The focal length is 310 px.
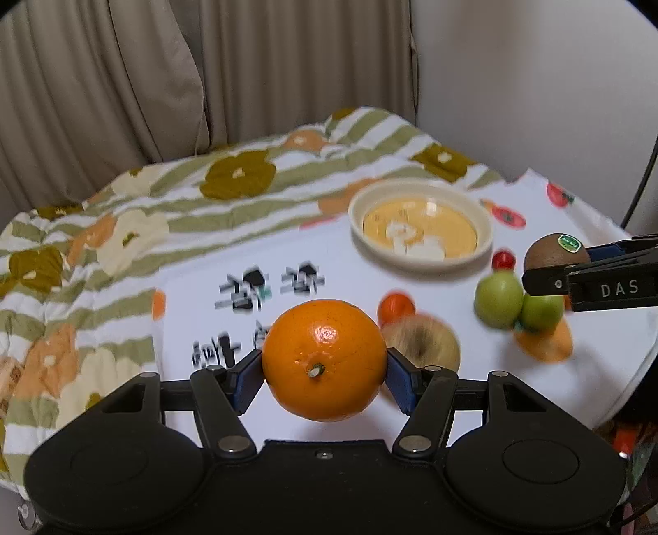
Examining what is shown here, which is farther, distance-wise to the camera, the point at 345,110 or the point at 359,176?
the point at 345,110

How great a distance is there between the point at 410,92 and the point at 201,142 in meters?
1.02

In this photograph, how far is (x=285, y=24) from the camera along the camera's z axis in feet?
3.04

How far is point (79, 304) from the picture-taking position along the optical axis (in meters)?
0.62

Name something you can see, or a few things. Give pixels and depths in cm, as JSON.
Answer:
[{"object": "cream bowl", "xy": [485, 222], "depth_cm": 36.9}, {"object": "pale apple", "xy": [432, 344], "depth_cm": 22.1}, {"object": "small orange fruit", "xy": [395, 307], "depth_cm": 28.3}, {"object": "flowered green-striped quilt", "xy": [123, 231], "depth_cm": 79.1}]

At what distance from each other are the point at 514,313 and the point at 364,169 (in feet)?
2.35

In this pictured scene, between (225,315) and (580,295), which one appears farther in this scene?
(225,315)

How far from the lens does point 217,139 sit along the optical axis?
44.67 inches

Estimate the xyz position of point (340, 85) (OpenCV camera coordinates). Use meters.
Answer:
(0.076, -0.935, 1.210)

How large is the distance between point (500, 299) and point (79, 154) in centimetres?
155.1

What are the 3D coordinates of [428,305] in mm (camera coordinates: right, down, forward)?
(113, 21, 319)

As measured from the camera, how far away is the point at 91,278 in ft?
2.22

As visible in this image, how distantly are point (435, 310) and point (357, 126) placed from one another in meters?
1.01

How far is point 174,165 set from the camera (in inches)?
39.80

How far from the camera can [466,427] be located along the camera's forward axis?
22.1 centimetres

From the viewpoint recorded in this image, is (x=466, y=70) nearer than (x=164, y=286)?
No

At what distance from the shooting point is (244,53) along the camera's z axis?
0.95 metres

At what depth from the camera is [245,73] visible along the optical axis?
1020 millimetres
